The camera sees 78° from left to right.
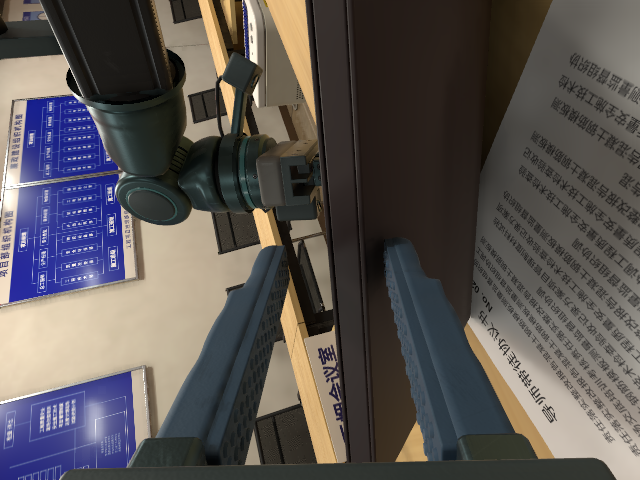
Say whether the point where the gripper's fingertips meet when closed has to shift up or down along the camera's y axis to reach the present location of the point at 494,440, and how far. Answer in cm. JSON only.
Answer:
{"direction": "down", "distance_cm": 2.7}

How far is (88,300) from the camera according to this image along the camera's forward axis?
9.559ft

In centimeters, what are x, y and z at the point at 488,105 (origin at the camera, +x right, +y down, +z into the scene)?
(11.8, -9.4, 27.4)

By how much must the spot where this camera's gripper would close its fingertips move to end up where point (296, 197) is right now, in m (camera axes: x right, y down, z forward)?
(-0.025, -0.041, 0.135)

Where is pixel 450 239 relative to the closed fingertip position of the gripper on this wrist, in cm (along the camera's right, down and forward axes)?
(7.7, -0.9, 8.4)

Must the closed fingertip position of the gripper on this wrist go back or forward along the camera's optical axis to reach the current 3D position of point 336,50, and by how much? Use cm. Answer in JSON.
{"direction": "back", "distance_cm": 4.0}

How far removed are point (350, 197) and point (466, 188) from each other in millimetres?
151

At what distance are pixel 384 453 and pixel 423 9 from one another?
21.3 cm

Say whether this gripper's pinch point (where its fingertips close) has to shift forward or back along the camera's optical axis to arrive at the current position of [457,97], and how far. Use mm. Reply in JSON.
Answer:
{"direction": "forward", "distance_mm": 53}

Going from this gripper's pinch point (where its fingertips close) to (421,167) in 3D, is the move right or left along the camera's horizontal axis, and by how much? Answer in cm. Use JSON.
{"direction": "right", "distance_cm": 4.2}

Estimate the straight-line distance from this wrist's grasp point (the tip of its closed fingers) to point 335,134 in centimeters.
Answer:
5.4

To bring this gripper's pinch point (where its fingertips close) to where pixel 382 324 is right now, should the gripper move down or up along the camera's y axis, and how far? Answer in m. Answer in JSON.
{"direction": "down", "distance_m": 0.030}

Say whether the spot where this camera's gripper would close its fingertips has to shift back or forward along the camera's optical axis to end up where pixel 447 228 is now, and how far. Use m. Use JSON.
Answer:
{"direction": "forward", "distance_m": 0.075}

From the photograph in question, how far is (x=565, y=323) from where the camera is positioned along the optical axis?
0.25 meters

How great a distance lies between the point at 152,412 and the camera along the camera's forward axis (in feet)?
8.47

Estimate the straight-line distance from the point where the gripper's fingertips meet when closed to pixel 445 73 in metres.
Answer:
0.11

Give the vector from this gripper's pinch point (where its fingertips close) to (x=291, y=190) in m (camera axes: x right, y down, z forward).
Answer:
(-0.029, -0.046, 0.134)

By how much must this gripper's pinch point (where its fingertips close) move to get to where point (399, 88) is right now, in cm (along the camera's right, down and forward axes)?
(2.5, -6.9, -1.2)

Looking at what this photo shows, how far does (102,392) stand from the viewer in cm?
259.1

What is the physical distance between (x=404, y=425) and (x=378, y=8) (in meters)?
0.21
